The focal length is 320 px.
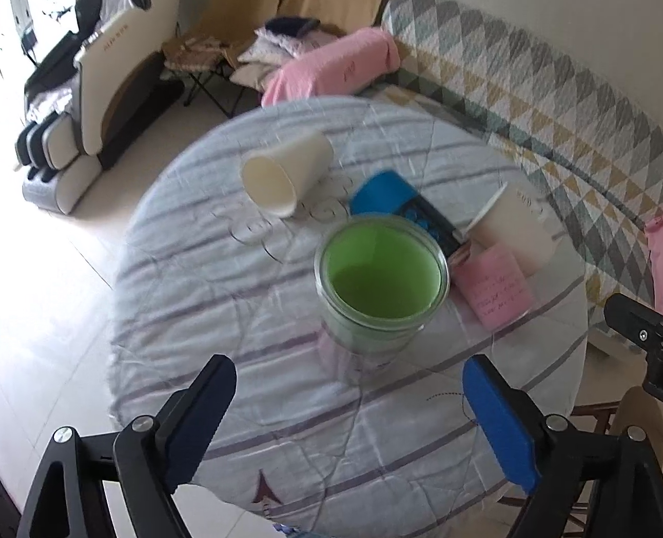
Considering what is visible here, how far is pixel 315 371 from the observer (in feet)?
0.82

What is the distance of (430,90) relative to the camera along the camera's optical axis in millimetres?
1117

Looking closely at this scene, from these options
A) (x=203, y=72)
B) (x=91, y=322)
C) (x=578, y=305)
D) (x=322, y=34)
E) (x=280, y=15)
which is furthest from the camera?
(x=203, y=72)

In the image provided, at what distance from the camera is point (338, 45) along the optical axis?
903 mm

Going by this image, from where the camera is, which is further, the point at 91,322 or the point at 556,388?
the point at 91,322

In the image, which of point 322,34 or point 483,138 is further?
point 322,34

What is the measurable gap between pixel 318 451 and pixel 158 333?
0.17 meters

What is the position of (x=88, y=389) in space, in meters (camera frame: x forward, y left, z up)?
(0.825, 0.881, -0.426)

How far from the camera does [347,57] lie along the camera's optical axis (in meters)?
0.88

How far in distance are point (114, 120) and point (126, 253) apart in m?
1.44

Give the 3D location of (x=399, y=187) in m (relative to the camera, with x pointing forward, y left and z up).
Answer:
(0.282, -0.063, 0.076)

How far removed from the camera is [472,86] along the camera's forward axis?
101.4 cm

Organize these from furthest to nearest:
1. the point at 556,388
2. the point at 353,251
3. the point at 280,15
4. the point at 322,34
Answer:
1. the point at 280,15
2. the point at 322,34
3. the point at 556,388
4. the point at 353,251

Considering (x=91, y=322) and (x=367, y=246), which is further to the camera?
(x=91, y=322)

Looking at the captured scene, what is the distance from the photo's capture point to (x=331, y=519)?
190mm

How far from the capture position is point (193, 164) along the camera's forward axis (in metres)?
0.36

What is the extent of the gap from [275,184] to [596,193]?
1338mm

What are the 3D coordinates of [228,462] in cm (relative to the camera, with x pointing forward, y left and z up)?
(20.7, 8.4, -15.3)

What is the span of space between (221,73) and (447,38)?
1463mm

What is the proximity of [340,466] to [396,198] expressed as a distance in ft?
0.76

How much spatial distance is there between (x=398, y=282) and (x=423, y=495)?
17.9cm

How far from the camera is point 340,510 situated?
0.19 meters

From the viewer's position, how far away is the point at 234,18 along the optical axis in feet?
4.32
